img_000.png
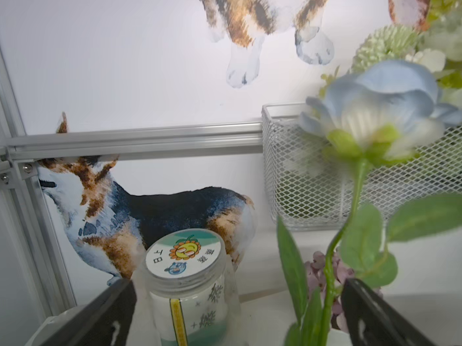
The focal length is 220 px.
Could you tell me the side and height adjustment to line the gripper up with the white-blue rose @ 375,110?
Right: 8.1 cm, up: 5.6 cm
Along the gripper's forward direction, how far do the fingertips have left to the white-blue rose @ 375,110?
6.9 cm
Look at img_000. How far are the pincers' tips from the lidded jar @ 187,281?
11.4 cm
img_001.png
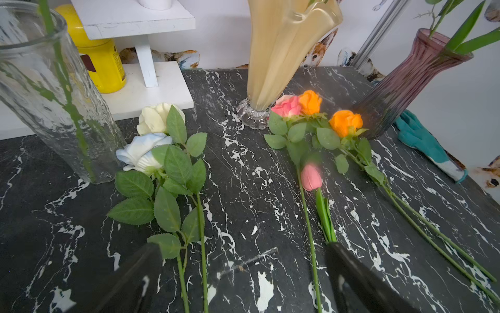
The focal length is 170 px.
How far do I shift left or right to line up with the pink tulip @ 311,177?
Right: 12.2 cm
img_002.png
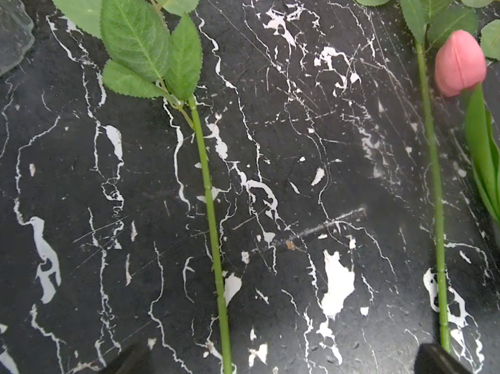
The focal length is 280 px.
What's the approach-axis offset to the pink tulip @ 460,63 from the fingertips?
18.4 cm
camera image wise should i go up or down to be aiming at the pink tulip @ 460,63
Up
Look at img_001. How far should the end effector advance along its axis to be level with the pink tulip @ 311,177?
20.2 cm
